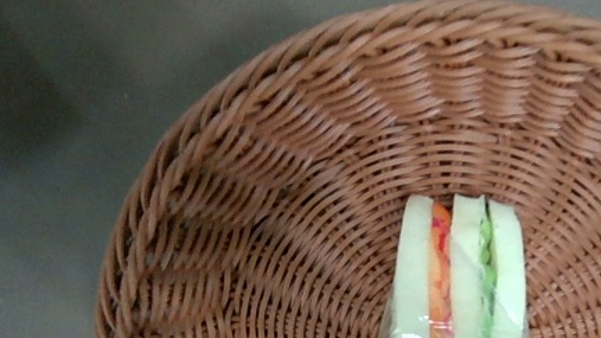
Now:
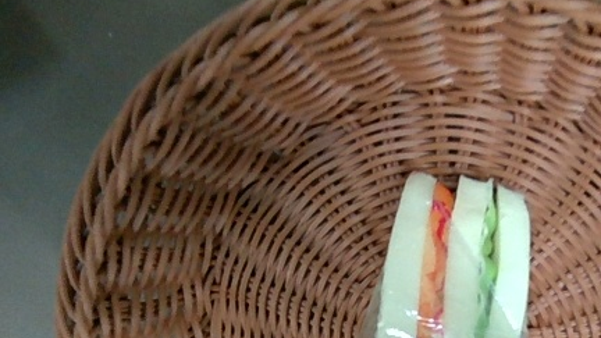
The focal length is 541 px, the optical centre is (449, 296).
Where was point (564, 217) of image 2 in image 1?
[551, 224]
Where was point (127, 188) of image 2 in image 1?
[155, 231]
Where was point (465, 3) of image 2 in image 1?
[447, 43]
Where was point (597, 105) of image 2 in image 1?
[571, 121]
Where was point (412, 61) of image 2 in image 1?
[403, 97]
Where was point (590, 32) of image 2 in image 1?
[559, 59]
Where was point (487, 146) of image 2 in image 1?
[476, 166]
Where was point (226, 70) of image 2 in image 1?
[239, 118]
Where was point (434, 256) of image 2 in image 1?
[438, 267]
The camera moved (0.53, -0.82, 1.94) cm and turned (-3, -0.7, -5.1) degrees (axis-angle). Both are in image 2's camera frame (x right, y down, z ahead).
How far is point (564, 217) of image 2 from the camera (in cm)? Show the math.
Same point in image 1: (551, 224)
Lens distortion: small
Corrected for the turn = (551, 224) rotated by (3, 0.7, 5.1) degrees = (566, 205)
Parallax in y = 205 - 217 = -12 px
Pixels from centre = 205 - 296 = -91 px
Depth = (focal length * move down - pixels from centre * move ahead) / parallax = (541 * (-0.82) - (-91) * 1.94) / (-12) = (-443.62 - (-176.54)) / (-12) = -267.08 / (-12) = 22.3 cm
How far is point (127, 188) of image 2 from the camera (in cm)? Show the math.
Same point in image 1: (155, 231)
Lens distortion: small
Corrected for the turn = (155, 231) rotated by (3, 0.7, 5.1) degrees = (169, 177)
Parallax in x = 169 - 127 = 42 px
Pixels from centre = 169 - 449 = -280 px
Depth = (focal length * move right - pixels from centre * move ahead) / parallax = (541 * 0.53 - (-280) * 1.94) / 42 = (286.73 - (-543.2)) / 42 = 829.93 / 42 = 19.8 cm
